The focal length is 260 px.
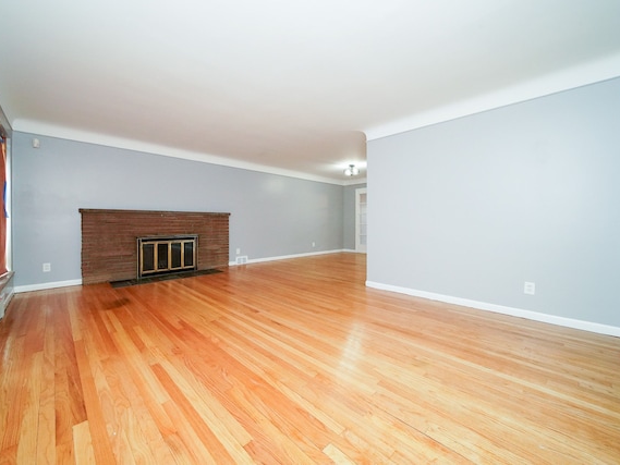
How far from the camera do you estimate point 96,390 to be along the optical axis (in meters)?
1.41

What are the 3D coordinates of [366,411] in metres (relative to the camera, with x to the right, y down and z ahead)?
(0.28, 0.90, 1.34)

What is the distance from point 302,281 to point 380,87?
2.86 meters

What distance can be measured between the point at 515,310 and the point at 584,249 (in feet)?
2.60

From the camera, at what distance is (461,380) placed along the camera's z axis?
164 cm

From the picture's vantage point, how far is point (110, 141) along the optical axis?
4.00m

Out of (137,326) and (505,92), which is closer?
(137,326)

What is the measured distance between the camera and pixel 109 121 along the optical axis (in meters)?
3.37

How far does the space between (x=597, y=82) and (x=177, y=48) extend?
3481mm

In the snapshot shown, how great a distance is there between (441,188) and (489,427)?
99.9 inches

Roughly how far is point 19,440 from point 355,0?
2784 mm

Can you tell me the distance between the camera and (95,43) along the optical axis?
6.22 ft

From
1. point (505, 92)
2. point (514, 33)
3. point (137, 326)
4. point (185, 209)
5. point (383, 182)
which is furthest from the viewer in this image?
point (185, 209)

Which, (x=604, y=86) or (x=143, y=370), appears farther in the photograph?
(x=604, y=86)

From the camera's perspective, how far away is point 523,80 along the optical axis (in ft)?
8.34

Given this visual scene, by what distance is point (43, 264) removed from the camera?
11.4 ft

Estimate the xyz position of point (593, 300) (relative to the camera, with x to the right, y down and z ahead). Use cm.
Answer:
(244, 59, 241)

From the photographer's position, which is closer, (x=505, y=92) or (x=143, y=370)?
(x=143, y=370)

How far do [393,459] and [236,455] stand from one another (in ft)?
2.06

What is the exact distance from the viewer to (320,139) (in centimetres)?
425

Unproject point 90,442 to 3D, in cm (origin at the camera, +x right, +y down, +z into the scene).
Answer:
(-92, 89, 107)

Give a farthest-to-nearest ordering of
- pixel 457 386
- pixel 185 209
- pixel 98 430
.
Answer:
pixel 185 209, pixel 457 386, pixel 98 430

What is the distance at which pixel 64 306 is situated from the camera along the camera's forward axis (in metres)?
2.80
